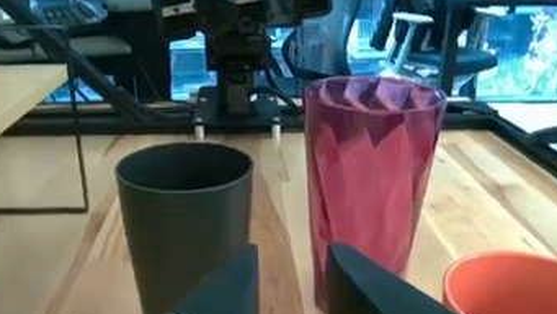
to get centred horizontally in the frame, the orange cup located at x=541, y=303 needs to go left.
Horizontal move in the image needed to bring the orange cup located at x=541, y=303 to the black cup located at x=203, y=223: left.
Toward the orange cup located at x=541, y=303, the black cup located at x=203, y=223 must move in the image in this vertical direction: down.
